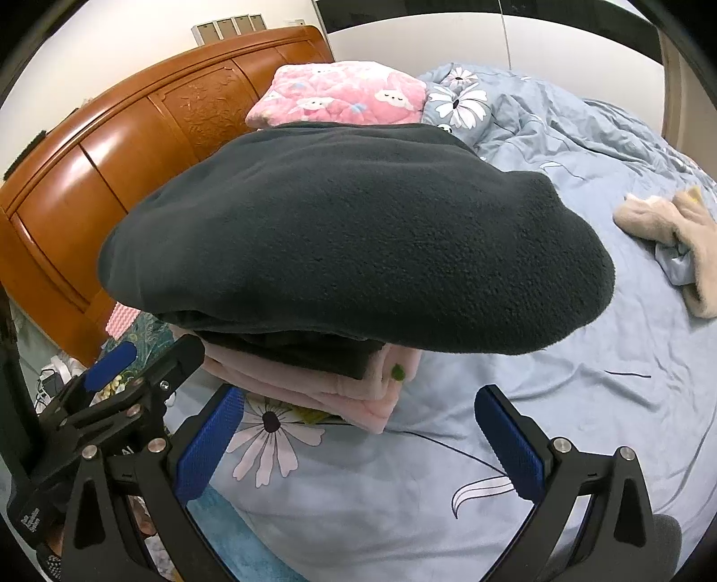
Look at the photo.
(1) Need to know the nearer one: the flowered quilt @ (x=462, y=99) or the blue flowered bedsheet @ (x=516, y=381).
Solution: blue flowered bedsheet
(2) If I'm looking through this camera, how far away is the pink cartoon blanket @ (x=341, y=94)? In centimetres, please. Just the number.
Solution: 43.2
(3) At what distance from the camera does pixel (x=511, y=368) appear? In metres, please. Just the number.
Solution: 0.259
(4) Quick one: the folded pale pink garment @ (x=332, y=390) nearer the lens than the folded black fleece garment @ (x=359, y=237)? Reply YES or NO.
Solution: NO
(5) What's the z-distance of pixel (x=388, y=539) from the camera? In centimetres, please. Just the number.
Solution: 18.9
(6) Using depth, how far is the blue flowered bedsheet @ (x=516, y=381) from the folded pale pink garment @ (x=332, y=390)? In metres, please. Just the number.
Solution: 0.193
